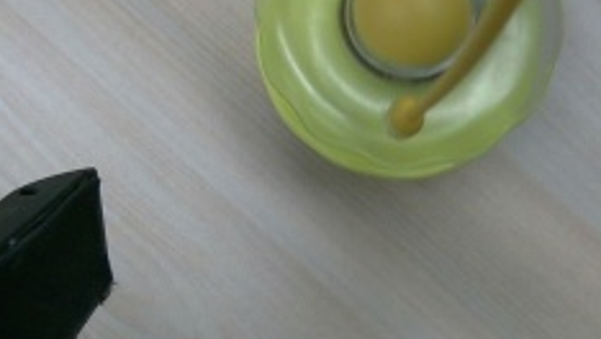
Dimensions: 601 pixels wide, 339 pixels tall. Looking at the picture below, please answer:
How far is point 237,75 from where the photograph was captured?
0.206m

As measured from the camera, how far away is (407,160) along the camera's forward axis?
0.144 m

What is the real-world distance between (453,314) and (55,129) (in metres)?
0.162

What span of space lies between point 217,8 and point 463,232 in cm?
12.2

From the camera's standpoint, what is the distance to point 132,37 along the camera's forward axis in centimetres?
20.9

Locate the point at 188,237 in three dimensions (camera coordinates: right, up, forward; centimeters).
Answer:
(-4.1, -2.5, 20.7)

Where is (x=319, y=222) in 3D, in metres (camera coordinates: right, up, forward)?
(0.007, -0.019, 0.204)

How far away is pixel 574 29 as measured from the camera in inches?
7.81

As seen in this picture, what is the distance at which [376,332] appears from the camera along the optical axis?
0.202 metres

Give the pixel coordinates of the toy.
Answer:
[409,24]

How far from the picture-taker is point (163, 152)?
20.8 centimetres

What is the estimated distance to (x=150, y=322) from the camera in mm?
208

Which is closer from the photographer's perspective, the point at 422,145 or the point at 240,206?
the point at 422,145

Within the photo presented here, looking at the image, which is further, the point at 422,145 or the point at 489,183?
the point at 489,183

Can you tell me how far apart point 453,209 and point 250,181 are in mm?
75

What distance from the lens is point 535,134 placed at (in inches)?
7.84
